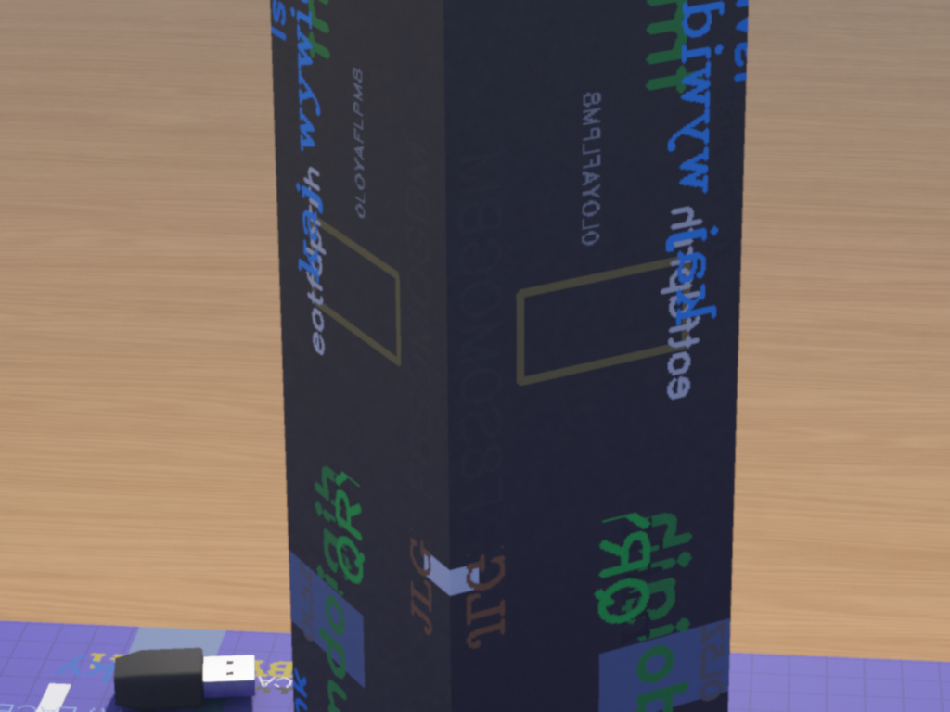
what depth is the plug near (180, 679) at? Roughly 70.4 cm from the viewpoint.
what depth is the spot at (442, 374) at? The camera is 57.0 cm from the spot at (442, 374).
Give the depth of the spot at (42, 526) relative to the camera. Maybe 272.4 cm.
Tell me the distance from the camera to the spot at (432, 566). Looks like 59.0 cm.
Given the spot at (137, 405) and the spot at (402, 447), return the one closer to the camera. That would be the spot at (402, 447).
